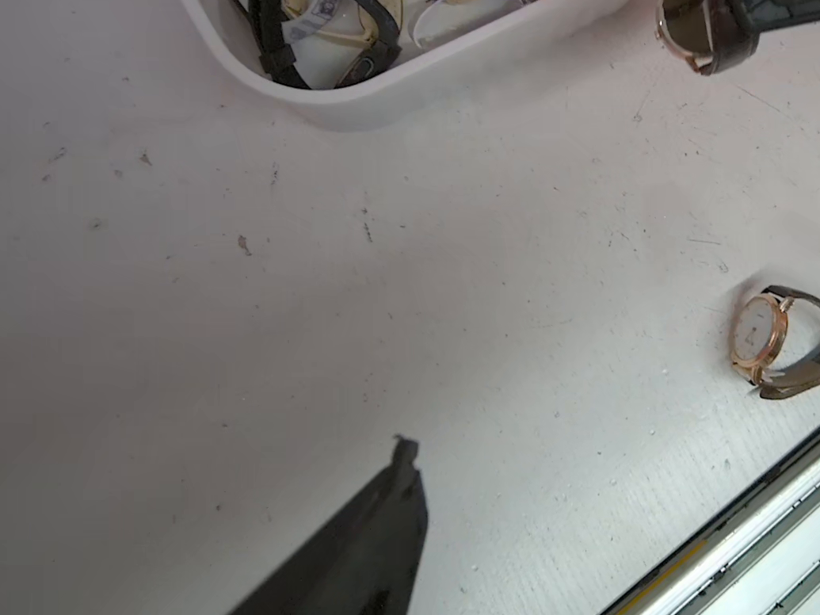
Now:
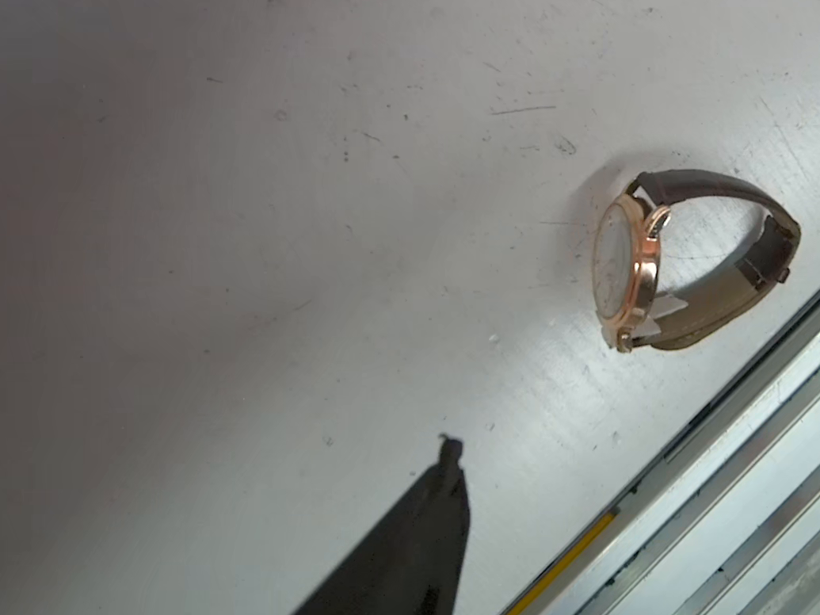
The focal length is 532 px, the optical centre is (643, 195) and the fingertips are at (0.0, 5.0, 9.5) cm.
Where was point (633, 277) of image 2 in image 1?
[769, 340]
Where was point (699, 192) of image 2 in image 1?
[806, 297]
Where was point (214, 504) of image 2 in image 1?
[478, 439]
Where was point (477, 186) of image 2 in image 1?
[673, 277]
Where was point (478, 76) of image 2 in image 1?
[685, 219]
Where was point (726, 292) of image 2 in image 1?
[807, 371]
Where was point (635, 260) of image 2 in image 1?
[772, 328]
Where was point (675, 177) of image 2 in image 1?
[790, 289]
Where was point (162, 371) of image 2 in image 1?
[479, 340]
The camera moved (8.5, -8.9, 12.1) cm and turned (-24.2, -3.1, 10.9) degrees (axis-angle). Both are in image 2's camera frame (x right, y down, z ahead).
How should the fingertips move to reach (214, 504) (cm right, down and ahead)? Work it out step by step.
In image 1: (478, 439)
Lens distortion: small
Corrected for the turn = (478, 439) rotated by (24.2, 3.1, -10.9) degrees = (547, 219)
Shift in x = 547 - 214 = 333 px
Pixels from centre = 547 - 643 = -96 px
Depth = (focal length * move right - pixels from centre * move ahead) / shift = (532 * 8.5 - (-96) * 12.1) / 333 = (4522 - (-1161.6)) / 333 = 5683.6 / 333 = 17.1 cm
Right of the camera: about -13.8 cm
Down from the camera: about 9.3 cm
Offset = (right, down, depth) - fingertips = (-13.8, 9.3, 17.1) - (0.0, 5.0, 9.5) = (-13.8, 4.3, 7.6) cm
Would the fingertips close on that exact spot? no
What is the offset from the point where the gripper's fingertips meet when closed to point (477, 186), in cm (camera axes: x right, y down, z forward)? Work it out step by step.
In image 1: (673, 277)
Lens distortion: small
Corrected for the turn = (673, 277) rotated by (24.2, 3.1, -10.9) degrees = (697, 39)
Shift in x = 697 - 477 = 220 px
Pixels from centre = 697 - 643 = 54 px
Depth = (focal length * move right - pixels from centre * move ahead) / shift = (532 * 8.5 - 54 * 12.1) / 220 = (4522 - 653.4) / 220 = 3868.6 / 220 = 17.6 cm
Right of the camera = (x - centre x) * depth / focal length = (477 - 643) * 17.6 / 532 = -5.5 cm
Down from the camera = (y - centre y) * depth / focal length = (186 - 195) * 17.6 / 532 = -0.3 cm
Offset = (right, down, depth) - fingertips = (-5.5, -0.3, 17.6) - (0.0, 5.0, 9.5) = (-5.5, -5.3, 8.1) cm
Would the fingertips close on that exact spot? no
